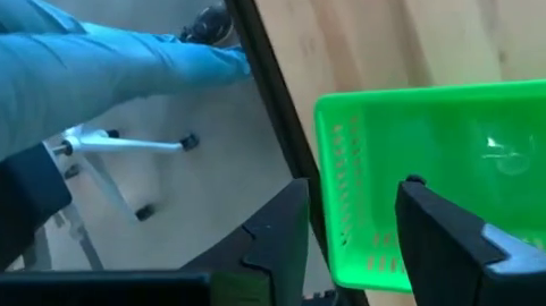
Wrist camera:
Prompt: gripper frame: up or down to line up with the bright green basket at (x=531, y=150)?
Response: down

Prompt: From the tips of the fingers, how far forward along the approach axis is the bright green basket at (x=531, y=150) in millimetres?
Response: 106

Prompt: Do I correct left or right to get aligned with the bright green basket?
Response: right

